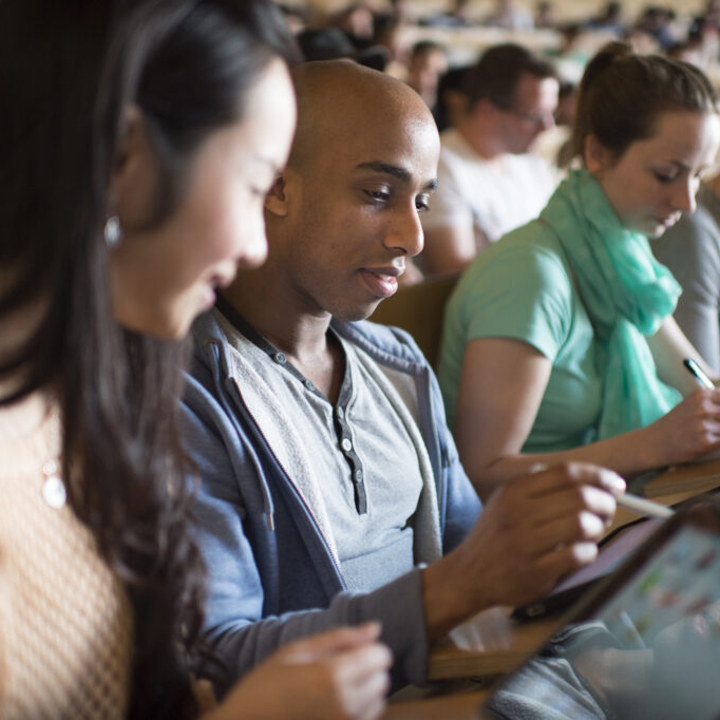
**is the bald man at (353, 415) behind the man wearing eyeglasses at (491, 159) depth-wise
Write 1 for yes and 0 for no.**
0

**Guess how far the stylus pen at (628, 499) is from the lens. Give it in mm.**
1266 mm

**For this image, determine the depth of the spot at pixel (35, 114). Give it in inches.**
42 in

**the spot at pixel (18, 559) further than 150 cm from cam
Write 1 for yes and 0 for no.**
0

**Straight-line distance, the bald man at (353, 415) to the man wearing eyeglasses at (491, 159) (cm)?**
190 cm

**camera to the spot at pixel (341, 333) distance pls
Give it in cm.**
158 cm

